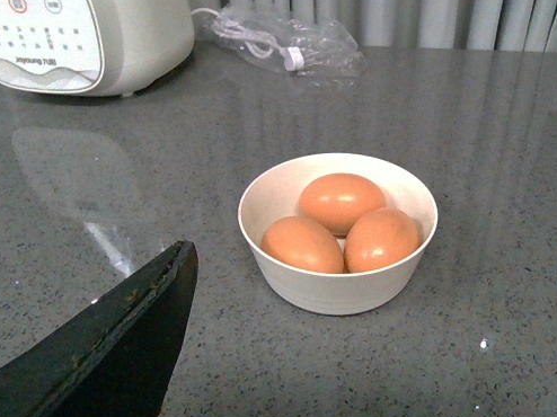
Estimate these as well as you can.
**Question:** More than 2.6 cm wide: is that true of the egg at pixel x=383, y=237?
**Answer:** Yes

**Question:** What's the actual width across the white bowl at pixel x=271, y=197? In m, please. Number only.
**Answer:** 0.112

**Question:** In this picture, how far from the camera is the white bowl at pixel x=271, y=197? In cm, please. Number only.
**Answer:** 29.7

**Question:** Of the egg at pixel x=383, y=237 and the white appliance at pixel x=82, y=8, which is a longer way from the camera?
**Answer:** white appliance

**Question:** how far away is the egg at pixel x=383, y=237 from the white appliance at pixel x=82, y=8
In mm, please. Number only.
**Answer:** 374

